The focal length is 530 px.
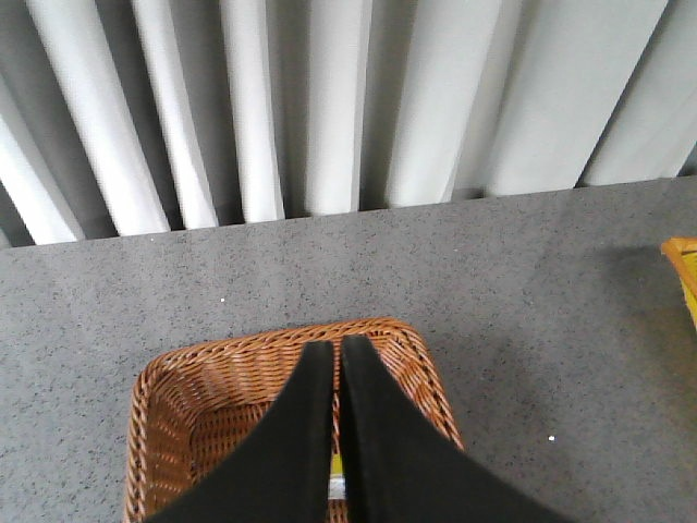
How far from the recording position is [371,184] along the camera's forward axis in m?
0.680

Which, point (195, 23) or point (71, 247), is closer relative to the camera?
point (195, 23)

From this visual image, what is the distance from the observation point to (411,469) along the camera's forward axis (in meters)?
0.067

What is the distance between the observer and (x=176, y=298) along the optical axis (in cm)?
57.1

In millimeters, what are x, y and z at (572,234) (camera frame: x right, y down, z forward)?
(278, -3, 669)

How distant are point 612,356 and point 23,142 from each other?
61.8 centimetres

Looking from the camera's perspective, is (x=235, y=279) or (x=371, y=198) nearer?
(x=235, y=279)

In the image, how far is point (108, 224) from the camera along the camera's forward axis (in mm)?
645

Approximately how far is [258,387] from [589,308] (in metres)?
0.366

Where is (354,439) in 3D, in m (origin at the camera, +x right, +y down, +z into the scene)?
(0.001, 0.030, 0.080)

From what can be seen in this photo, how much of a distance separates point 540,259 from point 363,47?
12.80 inches

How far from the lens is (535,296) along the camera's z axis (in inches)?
23.57

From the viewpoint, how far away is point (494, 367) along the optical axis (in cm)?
53.3

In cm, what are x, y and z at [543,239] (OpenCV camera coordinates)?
(24.0, 0.2, 66.1)

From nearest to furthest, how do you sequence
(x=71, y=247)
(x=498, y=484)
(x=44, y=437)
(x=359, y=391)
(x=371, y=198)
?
(x=498, y=484)
(x=359, y=391)
(x=44, y=437)
(x=71, y=247)
(x=371, y=198)

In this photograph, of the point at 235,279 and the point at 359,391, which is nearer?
the point at 359,391

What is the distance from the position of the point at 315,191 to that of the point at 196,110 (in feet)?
0.556

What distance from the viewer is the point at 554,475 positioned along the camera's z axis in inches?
18.33

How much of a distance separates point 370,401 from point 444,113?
1.738ft

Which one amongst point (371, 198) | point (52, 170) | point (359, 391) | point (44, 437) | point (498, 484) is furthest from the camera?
point (371, 198)

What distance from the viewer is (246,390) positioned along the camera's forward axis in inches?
18.74

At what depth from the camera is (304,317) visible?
0.560 meters

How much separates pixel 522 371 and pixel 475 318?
71 mm
